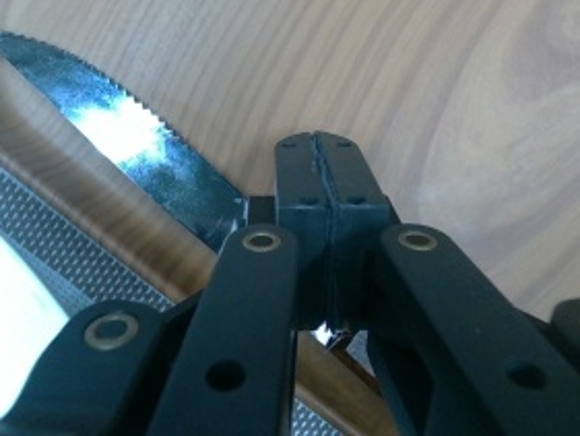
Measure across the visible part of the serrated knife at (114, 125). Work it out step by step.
True size ≈ 1.4 cm
Edge pixels: (97, 145), (137, 101)
Size in pixels = √((137 - 97)² + (145 - 101)²) = 59 px
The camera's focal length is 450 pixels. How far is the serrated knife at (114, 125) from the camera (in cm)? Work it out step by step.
Depth = focal length · true size / size in pixels = 450 · 1.4 / 59 = 10.7 cm
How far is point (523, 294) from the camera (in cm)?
11.2
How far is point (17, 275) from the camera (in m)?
0.077
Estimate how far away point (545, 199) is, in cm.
11.2
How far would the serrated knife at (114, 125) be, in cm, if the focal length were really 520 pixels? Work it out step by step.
Depth = focal length · true size / size in pixels = 520 · 1.4 / 59 = 12.3 cm
